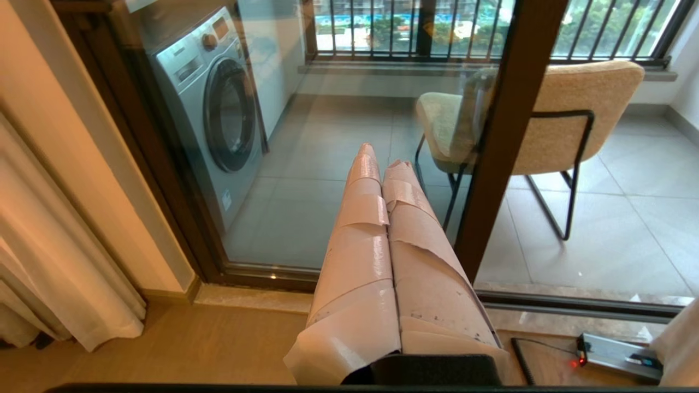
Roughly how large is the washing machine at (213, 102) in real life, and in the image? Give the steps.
True span ≈ 47.6 cm
Endpoints: (187, 30), (246, 193)
Apparent span = √((246 − 187)² + (193 − 30)²) = 173 px
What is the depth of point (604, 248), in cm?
149.8
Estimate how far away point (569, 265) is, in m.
1.44
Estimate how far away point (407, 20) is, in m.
0.68
